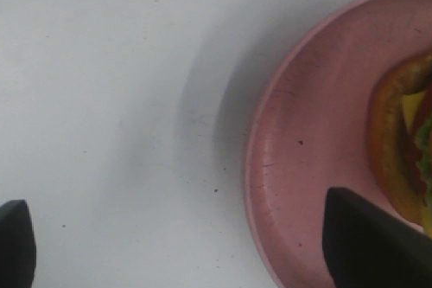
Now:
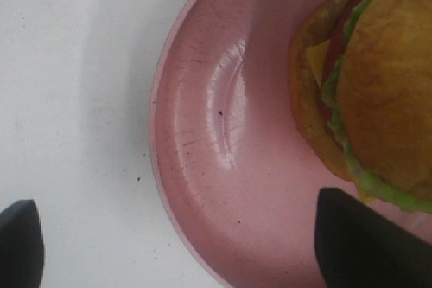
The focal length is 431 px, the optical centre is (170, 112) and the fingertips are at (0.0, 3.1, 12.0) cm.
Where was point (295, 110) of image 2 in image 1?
[374, 149]
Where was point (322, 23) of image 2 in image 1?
[413, 77]
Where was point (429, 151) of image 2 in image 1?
out of view
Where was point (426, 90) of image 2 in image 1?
out of view
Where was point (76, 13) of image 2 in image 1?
[191, 34]
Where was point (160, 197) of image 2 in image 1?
[244, 209]
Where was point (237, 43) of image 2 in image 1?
[327, 82]
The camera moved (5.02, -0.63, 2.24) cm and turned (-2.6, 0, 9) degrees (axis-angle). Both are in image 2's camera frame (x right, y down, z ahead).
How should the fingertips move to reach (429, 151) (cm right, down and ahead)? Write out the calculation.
Match in image 1: out of view, so can't triangulate
Estimated depth ≈ 15.0 cm
Right of the camera = (x - centre x) * depth / focal length = (429 - 170) * 15.0 / 431 = 9.0 cm
Down from the camera = (y - centre y) * depth / focal length = (151 - 112) * 15.0 / 431 = 1.4 cm
Offset = (right, down, depth) - fingertips = (9.0, 1.4, 15.0) - (0.0, 3.1, 12.0) = (9.0, -1.7, 3.0) cm
Between the fingers? no
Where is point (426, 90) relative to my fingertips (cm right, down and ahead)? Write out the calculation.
Match in image 1: out of view, so can't triangulate
Estimated depth ≈ 15.0 cm
Right of the camera = (x - centre x) * depth / focal length = (426 - 170) * 15.0 / 431 = 8.9 cm
Down from the camera = (y - centre y) * depth / focal length = (90 - 112) * 15.0 / 431 = -0.8 cm
Offset = (right, down, depth) - fingertips = (8.9, -0.8, 15.0) - (0.0, 3.1, 12.0) = (8.9, -3.9, 3.0) cm
Between the fingers? no
